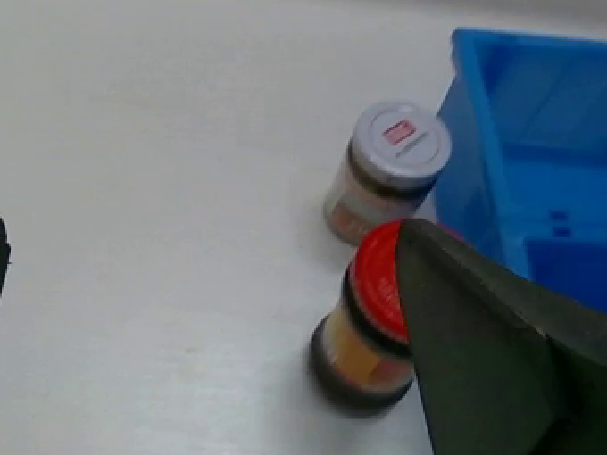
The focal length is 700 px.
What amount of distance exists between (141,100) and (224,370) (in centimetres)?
22.4

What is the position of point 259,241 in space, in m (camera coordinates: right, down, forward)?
(-0.032, 0.010, 0.499)

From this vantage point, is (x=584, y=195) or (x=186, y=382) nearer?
(x=186, y=382)

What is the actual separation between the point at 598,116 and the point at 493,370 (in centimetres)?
50.8

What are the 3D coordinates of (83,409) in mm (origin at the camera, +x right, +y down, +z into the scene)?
(-133, 109, 421)

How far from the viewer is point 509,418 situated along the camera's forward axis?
0.315ft

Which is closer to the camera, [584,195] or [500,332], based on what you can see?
[500,332]

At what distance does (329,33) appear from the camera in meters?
0.614

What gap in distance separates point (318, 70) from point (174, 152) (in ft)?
0.491

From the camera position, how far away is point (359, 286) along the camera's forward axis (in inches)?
13.67

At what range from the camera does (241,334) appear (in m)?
0.464

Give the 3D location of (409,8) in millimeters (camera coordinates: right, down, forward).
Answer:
(98, -204, 648)

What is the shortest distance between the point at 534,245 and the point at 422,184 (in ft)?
0.243

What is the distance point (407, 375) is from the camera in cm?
39.8

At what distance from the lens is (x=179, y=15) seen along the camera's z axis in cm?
59.5

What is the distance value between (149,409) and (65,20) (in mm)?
337

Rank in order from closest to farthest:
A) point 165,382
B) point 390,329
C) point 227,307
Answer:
point 390,329 < point 165,382 < point 227,307

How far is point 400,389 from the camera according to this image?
42.3 cm

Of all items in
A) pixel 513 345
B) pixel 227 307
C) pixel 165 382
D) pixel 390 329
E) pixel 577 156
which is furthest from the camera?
pixel 577 156

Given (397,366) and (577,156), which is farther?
(577,156)

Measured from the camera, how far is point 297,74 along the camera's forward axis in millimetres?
584

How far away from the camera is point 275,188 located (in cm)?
52.4

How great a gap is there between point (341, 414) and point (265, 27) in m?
0.333
